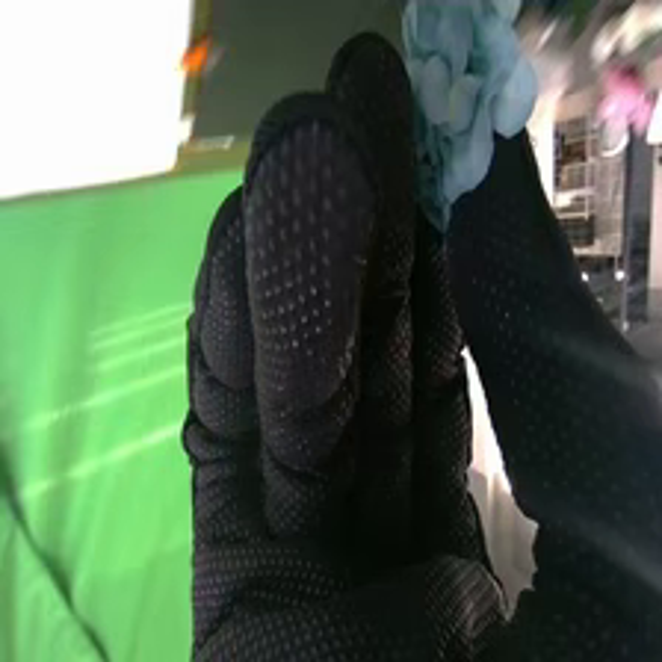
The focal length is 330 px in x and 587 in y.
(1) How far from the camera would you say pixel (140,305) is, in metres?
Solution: 1.001 metres
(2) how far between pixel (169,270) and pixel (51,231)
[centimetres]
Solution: 30.3 centimetres
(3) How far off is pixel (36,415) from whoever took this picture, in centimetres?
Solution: 96.3 centimetres
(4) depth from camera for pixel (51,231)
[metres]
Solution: 0.917 metres
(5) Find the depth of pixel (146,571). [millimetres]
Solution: 1133 millimetres
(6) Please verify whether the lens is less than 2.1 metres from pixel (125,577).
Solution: yes
